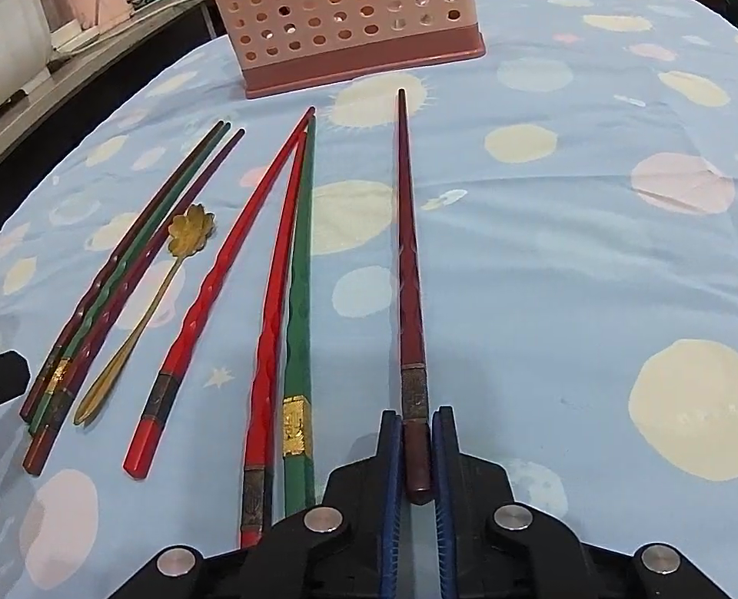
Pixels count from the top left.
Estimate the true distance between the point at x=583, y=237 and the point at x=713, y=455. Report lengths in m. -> approx 0.092 meters
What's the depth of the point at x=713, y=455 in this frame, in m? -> The point at x=713, y=455 sits about 0.098 meters away.
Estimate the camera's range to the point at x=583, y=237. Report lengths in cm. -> Depth: 16.1 centimeters.
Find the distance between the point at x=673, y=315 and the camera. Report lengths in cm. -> The camera is 12.9 centimeters from the point at x=673, y=315.
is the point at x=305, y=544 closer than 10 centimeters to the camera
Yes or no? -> yes
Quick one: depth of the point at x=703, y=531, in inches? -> Roughly 3.4 inches from the viewpoint.
